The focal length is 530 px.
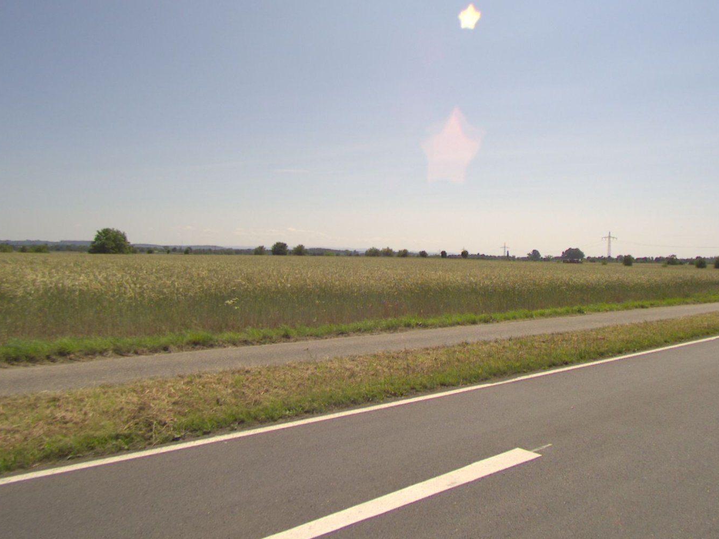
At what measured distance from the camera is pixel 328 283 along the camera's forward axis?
14720mm

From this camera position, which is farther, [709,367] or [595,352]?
[595,352]

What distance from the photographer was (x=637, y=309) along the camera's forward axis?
67.4 feet

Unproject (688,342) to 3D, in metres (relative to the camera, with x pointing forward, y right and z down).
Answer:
(11.11, 6.90, 1.48)

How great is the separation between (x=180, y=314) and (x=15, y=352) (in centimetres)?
365

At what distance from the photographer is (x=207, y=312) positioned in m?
12.5

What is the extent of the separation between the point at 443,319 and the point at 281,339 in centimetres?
519

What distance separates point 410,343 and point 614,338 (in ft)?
14.0

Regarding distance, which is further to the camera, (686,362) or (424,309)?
(424,309)

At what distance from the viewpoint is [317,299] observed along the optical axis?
46.5 ft

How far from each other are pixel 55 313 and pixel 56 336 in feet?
1.62

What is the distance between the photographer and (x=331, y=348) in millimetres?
10378

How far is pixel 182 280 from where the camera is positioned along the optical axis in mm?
12535

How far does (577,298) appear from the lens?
21942 mm

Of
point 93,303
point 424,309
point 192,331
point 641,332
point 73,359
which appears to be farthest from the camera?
point 424,309

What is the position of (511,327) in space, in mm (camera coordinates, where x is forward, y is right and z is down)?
(14150, 4056, 1499)

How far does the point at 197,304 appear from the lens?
1221cm

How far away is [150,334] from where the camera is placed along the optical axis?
37.1 feet

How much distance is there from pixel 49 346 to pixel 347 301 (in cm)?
741

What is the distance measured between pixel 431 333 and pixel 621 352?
4.36 m

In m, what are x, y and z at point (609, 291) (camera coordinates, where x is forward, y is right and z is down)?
(23.70, 11.20, 0.93)

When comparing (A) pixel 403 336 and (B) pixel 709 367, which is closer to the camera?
(B) pixel 709 367

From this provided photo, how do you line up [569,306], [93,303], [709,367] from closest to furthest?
[709,367], [93,303], [569,306]
